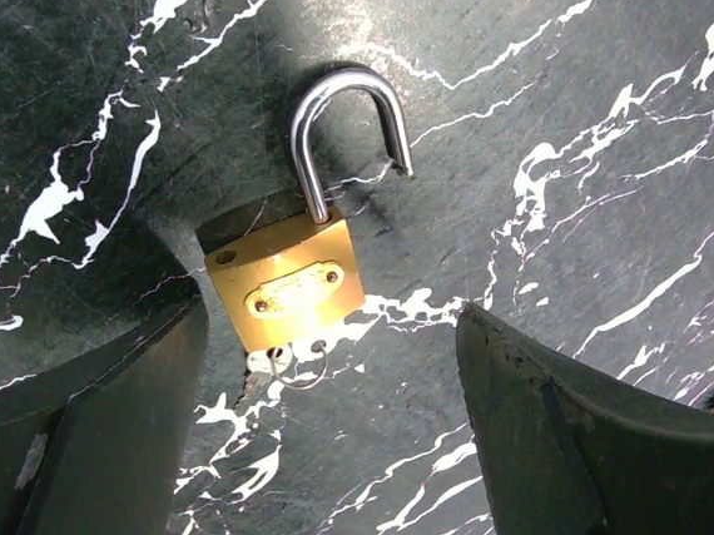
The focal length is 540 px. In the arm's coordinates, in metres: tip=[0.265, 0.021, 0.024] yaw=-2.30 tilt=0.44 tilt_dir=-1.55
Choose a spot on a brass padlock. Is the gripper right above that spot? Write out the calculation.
Brass padlock: at (283, 272)
Where the gripper would land: (326, 305)
Gap right in the image ≈ -0.011 m
Gap up in the image ≈ 0.016 m
Image right, in the arm's axes = (cos(yaw), sin(yaw)) = (cos(-2.30), sin(-2.30)) = (-0.666, -0.746)
Image up, in the arm's axes = (-sin(yaw), cos(yaw)) = (0.746, -0.666)
Move = gap right · image right + gap up · image up = -0.011 · (-0.666, -0.746) + 0.016 · (0.746, -0.666) = (0.019, -0.002) m
New position = tip + move = (0.265, 0.021) + (0.019, -0.002) = (0.284, 0.019) m
Distance to move = √(0.019² + (-0.002)²) = 0.019 m
Lined up (within 0.02 m)? 0.019 < 0.02, so yes
